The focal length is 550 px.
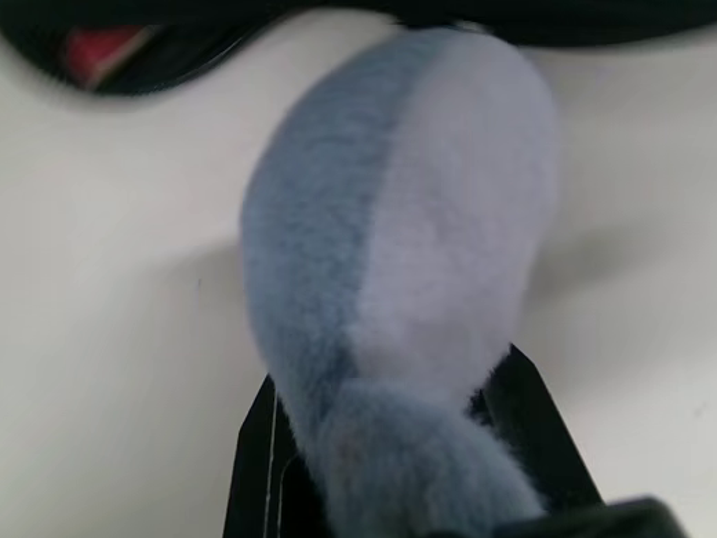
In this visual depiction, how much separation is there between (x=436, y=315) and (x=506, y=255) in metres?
0.015

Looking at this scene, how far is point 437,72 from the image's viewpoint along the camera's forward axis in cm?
6.8

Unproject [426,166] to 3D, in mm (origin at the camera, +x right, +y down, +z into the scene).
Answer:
(8, -12, 62)

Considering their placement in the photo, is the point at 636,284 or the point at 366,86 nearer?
the point at 366,86

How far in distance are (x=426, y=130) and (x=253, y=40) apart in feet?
0.272

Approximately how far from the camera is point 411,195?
0.061 m

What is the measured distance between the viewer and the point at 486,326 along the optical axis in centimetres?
6.6

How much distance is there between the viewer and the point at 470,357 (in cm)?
6.4

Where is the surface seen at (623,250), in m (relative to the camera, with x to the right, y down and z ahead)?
(0.066, -0.005, 0.138)

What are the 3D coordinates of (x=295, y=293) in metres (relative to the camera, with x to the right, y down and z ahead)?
(-0.007, 0.003, 0.061)

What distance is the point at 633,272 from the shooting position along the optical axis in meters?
0.141

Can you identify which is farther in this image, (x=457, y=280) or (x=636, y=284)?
(x=636, y=284)

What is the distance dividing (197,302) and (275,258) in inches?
2.73

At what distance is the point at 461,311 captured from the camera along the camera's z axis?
0.208ft

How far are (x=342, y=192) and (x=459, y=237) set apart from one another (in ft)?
0.048

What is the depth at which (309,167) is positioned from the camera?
0.212 ft

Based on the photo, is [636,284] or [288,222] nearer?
[288,222]

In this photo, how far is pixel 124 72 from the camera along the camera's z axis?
0.410 ft

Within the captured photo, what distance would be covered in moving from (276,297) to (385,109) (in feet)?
0.083

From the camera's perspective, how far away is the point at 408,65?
68 mm
